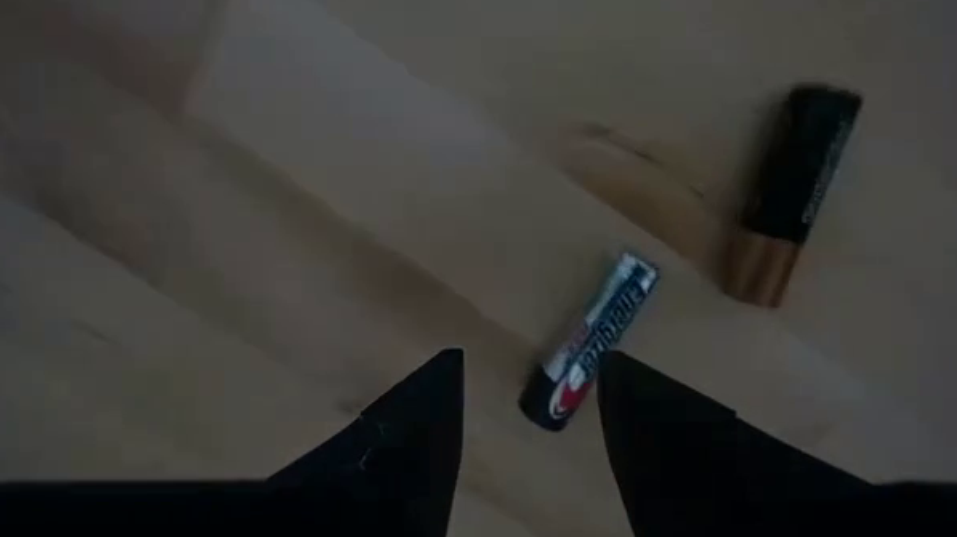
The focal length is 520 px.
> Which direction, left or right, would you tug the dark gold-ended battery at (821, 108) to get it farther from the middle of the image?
right
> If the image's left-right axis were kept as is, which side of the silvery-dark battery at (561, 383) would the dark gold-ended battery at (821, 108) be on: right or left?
right
